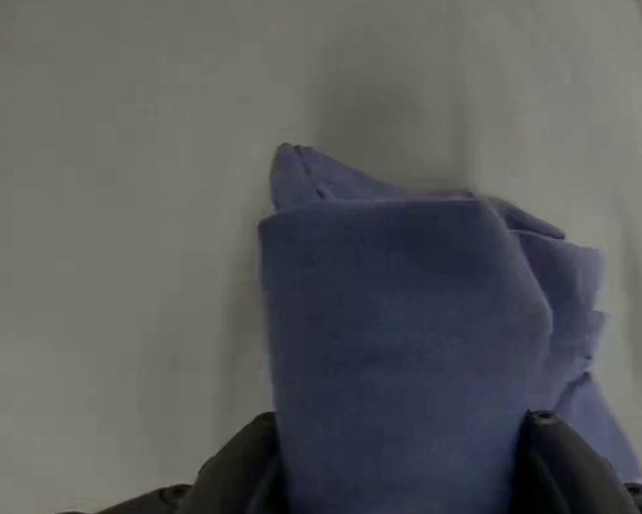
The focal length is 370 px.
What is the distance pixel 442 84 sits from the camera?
0.180 metres

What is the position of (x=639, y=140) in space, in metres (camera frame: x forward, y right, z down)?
(0.284, 0.345, -0.133)

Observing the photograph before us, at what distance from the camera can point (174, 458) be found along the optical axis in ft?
0.403

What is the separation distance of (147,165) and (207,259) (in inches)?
1.66

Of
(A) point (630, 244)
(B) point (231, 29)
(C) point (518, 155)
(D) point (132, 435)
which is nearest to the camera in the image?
(D) point (132, 435)

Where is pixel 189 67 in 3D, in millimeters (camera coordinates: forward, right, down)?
(135, -57, -76)

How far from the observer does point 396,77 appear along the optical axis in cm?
16.9

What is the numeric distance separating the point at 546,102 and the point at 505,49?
50 millimetres

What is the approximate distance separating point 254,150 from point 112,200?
0.191ft

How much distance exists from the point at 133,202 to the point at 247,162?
4.7 cm

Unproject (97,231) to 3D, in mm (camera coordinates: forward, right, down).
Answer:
(121, -83, -9)

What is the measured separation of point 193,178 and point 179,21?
7.2cm

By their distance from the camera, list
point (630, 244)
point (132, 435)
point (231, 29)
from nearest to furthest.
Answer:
point (132, 435) < point (231, 29) < point (630, 244)

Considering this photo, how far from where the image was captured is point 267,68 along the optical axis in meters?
0.147

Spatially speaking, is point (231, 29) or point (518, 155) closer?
point (231, 29)

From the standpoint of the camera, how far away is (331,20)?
15.9 centimetres

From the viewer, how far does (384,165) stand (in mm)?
162

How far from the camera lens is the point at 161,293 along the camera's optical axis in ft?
0.420

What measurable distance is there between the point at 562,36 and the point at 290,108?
0.920ft

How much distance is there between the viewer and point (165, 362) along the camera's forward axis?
0.127 metres

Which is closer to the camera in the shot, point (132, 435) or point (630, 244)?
point (132, 435)

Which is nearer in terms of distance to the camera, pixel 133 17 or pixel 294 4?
pixel 133 17

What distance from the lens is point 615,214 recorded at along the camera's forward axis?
0.240m
